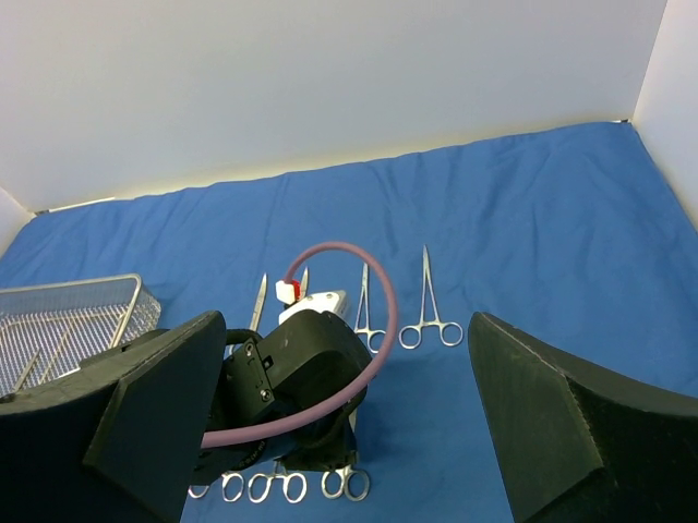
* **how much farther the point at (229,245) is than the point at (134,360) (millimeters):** 606
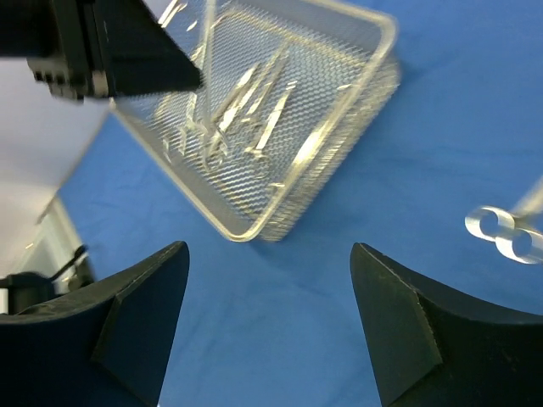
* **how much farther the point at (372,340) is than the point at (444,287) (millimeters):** 24
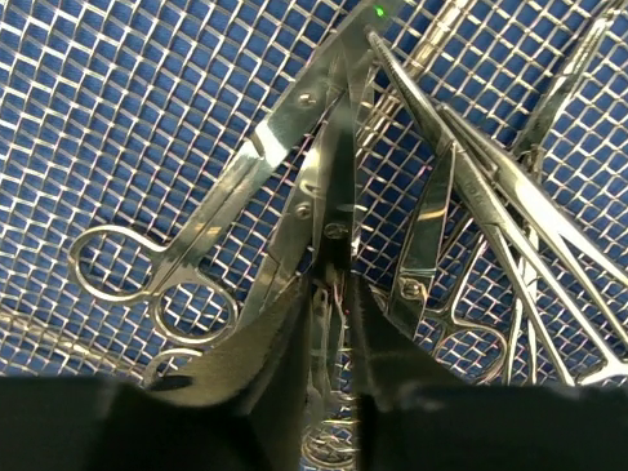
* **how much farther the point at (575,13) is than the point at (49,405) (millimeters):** 81
